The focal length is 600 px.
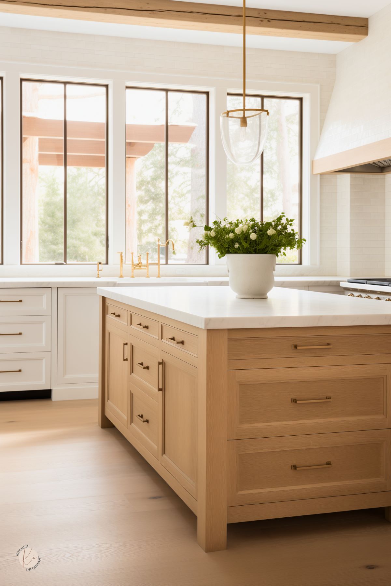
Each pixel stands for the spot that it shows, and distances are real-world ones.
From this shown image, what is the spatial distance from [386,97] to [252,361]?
349 centimetres

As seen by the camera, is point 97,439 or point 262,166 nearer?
point 97,439

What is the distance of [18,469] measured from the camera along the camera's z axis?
10.4ft

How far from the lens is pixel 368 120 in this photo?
202 inches

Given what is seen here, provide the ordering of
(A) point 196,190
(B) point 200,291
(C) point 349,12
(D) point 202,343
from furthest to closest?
(A) point 196,190 → (C) point 349,12 → (B) point 200,291 → (D) point 202,343

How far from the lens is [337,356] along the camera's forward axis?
2346 mm

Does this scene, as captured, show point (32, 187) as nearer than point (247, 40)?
No

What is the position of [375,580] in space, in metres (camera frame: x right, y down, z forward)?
(0.60, 0.96, 2.01)

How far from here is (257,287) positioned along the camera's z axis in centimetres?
303

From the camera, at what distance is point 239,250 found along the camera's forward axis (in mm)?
3027

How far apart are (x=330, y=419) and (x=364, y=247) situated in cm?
415

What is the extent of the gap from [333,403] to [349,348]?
224 mm

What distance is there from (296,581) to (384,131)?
381 centimetres

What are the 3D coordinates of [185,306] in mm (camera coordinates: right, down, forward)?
(-43, 56, 2578)

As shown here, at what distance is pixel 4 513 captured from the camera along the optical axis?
2570 millimetres

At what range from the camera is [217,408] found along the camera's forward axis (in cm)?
216

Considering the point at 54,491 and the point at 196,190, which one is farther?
the point at 196,190

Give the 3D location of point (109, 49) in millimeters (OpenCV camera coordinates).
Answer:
(-801, -2275, 5613)

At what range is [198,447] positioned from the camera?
2.21 meters

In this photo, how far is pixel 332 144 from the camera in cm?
585

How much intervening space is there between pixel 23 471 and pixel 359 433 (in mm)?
1754

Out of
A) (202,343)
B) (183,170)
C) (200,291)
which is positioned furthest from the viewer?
(183,170)

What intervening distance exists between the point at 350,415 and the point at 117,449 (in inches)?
63.3
